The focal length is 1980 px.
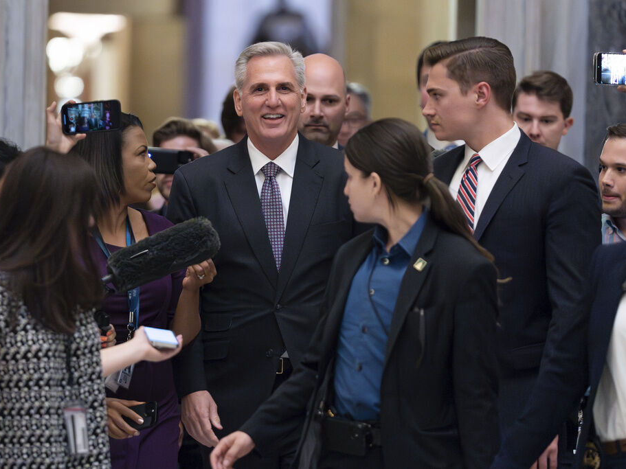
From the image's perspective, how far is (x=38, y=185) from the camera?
17.5 feet

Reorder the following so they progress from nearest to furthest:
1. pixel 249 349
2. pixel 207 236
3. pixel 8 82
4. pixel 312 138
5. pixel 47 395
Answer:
pixel 47 395 → pixel 207 236 → pixel 249 349 → pixel 312 138 → pixel 8 82

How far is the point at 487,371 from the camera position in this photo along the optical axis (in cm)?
560

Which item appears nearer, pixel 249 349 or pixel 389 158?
pixel 389 158

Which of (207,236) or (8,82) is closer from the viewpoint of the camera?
(207,236)

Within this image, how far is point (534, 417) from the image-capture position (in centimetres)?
616

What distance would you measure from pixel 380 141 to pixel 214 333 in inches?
79.4

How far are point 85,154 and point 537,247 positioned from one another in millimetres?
1913

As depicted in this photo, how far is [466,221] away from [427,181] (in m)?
0.26

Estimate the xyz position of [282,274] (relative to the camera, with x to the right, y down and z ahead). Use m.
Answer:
(-0.12, 0.15, 7.51)

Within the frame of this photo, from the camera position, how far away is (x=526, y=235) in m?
6.85

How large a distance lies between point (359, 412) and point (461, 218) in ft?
2.13

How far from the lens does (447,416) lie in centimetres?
564

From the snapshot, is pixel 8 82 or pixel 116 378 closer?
pixel 116 378

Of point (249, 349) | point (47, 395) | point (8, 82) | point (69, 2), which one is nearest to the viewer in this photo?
point (47, 395)

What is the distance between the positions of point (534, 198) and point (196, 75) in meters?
18.5

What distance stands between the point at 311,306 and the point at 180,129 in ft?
13.9

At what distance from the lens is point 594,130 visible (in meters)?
12.4

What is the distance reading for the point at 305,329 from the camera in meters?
7.48

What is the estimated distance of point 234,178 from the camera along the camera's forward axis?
7.77 metres

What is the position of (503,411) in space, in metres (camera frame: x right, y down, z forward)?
(0.67, 0.62, 6.95)

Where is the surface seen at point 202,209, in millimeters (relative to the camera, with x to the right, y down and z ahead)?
(-431, -96, 7715)

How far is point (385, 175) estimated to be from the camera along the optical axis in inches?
229
